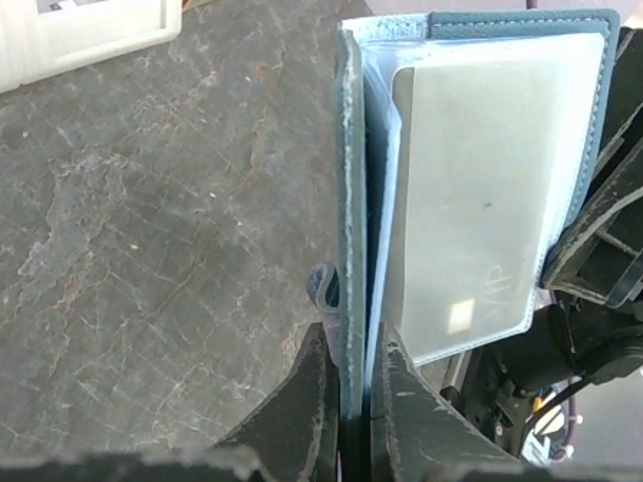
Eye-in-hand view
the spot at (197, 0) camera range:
45.6 centimeters
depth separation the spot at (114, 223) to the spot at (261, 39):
17.8 centimeters
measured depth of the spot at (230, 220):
39.0 centimeters
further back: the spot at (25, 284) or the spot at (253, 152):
The spot at (253, 152)
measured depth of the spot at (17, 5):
28.2 centimeters
